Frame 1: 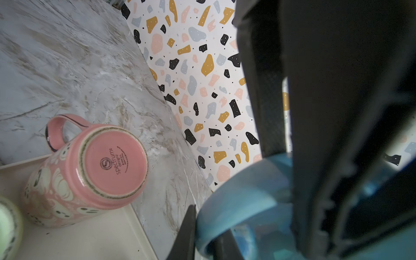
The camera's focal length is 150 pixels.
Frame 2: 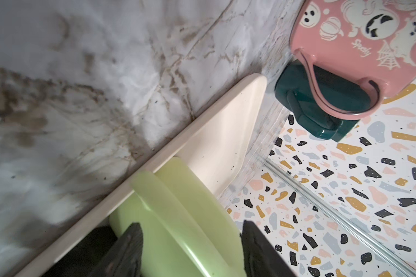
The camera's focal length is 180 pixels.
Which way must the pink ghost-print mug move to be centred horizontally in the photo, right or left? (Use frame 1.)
Right.
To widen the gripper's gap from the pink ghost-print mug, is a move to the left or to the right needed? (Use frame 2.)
Left.
